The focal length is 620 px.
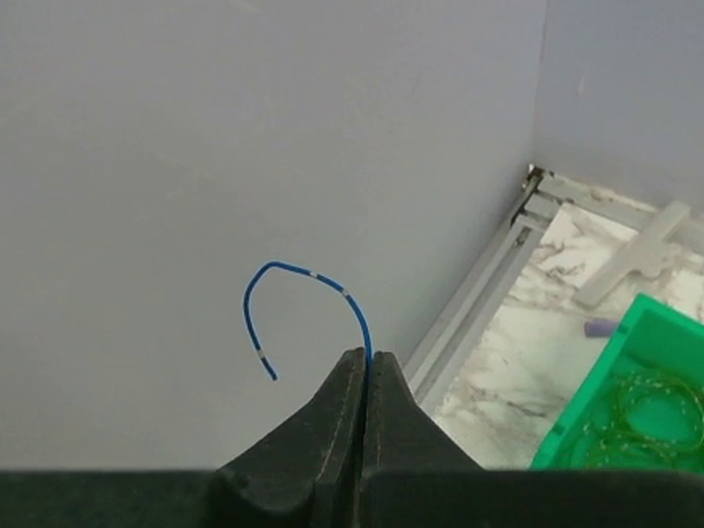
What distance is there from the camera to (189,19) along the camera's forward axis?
8.53 inches

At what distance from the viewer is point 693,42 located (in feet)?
1.476

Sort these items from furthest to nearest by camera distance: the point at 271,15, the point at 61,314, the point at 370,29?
1. the point at 370,29
2. the point at 271,15
3. the point at 61,314

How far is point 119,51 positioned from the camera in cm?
20.0

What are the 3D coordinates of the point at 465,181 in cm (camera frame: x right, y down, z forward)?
(9.2, -6.7, 50.2)

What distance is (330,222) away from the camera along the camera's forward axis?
348 mm

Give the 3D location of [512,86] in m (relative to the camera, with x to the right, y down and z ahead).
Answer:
(0.133, -0.146, 0.507)

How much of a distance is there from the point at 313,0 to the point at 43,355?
0.570ft

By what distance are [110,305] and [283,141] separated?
0.339 ft

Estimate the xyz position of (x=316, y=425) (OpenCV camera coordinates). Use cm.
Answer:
(-0.5, 2.5, 9.6)

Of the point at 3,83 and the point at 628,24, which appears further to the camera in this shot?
the point at 628,24

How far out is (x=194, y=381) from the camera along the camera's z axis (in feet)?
0.980

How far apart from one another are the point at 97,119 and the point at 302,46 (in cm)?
10.1

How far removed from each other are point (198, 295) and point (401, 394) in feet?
0.597

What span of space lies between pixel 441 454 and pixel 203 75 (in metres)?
0.187

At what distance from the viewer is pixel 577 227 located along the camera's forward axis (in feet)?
1.879

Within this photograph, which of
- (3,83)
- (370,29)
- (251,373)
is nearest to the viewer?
(3,83)

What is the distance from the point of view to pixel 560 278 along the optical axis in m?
0.542

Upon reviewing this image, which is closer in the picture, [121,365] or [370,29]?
[121,365]

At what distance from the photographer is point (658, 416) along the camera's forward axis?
1.477 feet

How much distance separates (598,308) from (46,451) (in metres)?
0.429

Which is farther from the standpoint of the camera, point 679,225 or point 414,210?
point 679,225

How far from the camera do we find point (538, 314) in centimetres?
52.3
